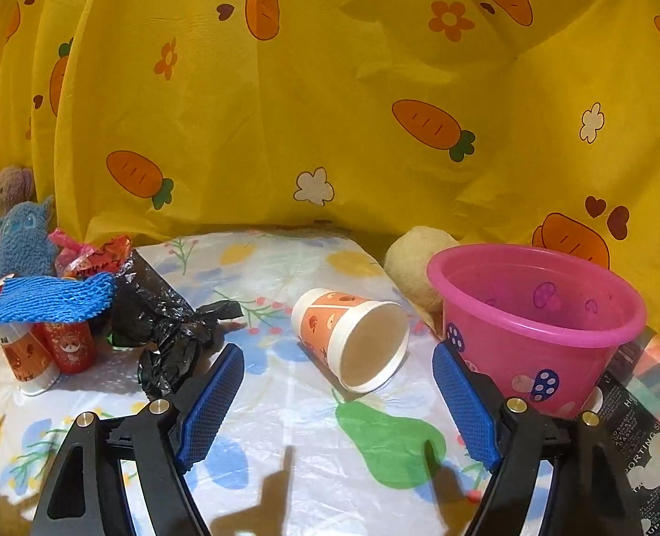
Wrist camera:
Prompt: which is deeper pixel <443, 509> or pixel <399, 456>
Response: Pixel <399, 456>.

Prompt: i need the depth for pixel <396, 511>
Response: 11.5 cm.

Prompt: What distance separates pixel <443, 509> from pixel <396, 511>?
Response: 2.8 cm.

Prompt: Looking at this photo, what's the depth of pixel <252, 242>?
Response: 46.4 cm.

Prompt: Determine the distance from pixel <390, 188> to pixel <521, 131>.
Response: 29.1 cm.

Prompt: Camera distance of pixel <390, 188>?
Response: 49.7 cm.

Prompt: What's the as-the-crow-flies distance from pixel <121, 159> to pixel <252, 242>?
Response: 32.7 cm.

